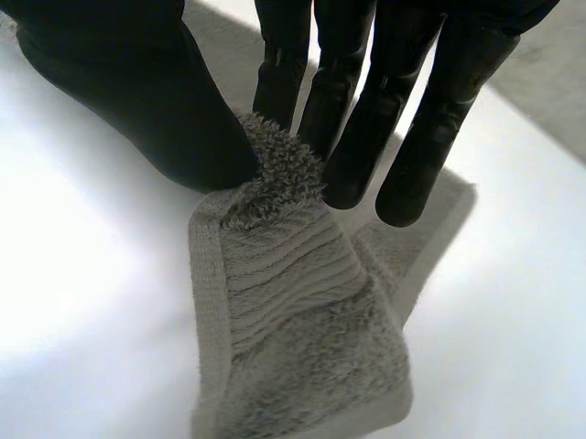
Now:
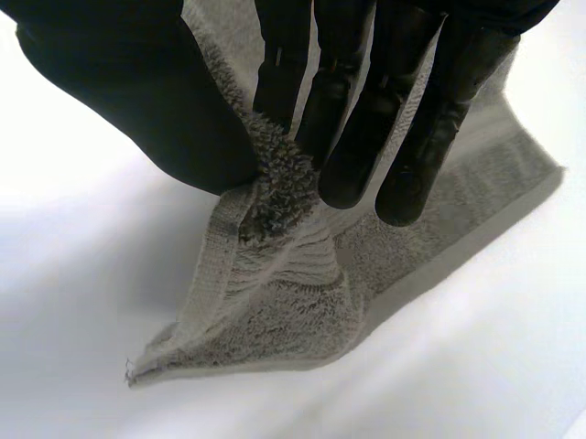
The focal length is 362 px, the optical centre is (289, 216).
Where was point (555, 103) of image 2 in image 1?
[470, 164]
